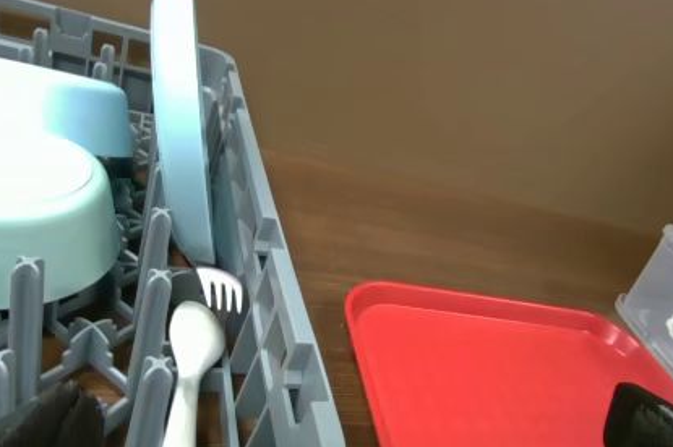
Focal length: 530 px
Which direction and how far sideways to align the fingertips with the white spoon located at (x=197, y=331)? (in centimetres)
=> Roughly 8.6 centimetres to the left.
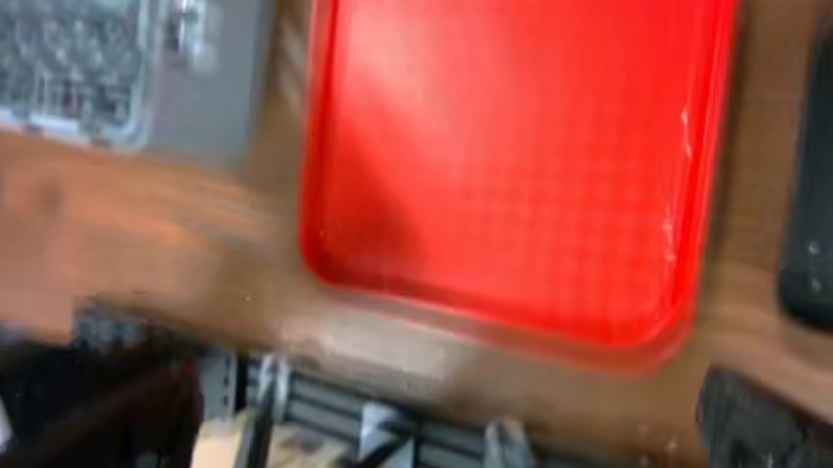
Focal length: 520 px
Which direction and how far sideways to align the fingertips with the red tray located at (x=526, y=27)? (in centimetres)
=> Roughly 5.3 centimetres to the right.
